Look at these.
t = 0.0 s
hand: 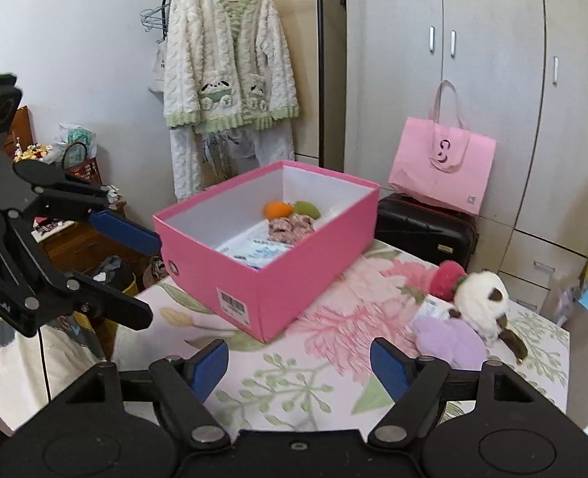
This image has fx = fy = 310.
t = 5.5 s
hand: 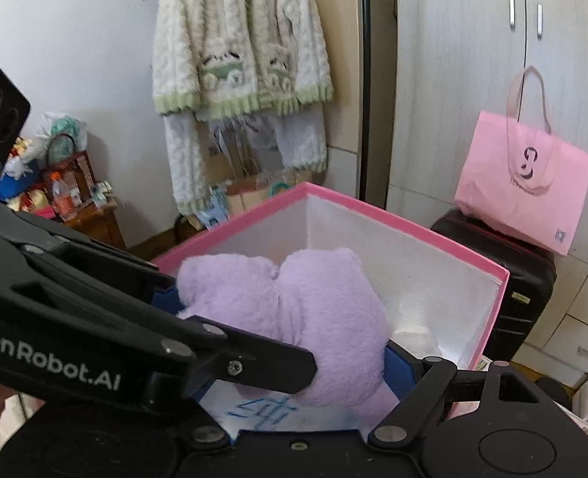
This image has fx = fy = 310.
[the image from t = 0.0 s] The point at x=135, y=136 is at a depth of 142.7 cm.
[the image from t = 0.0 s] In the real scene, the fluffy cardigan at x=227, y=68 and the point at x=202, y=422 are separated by 117.9 cm, point to point.
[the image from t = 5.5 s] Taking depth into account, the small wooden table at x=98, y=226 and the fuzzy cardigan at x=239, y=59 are 70.4 cm apart.
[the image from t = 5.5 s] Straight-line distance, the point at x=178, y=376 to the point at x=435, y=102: 87.2 cm.
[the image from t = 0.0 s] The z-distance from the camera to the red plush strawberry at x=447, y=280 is 37.9 cm.
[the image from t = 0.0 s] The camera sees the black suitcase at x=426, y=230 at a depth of 89.0 cm.
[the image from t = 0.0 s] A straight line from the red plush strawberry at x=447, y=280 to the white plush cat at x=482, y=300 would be 6.9 cm long.
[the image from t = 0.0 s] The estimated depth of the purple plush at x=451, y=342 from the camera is 27.9 cm.
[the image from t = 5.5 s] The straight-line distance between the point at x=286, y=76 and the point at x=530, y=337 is 117.5 cm.
